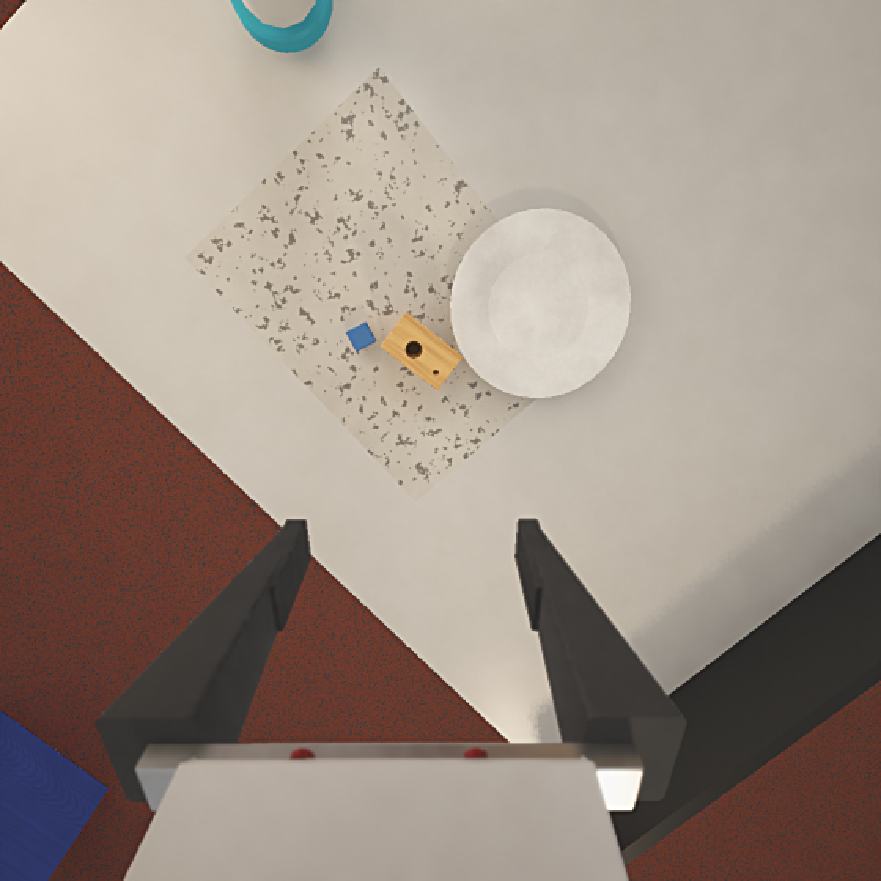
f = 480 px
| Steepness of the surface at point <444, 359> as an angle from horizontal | 0 degrees |
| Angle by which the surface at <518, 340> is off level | 0 degrees |
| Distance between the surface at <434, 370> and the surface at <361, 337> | 96 mm |
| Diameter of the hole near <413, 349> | 16 mm |
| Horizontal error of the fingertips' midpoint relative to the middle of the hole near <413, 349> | 59 mm |
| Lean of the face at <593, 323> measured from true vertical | 69 degrees |
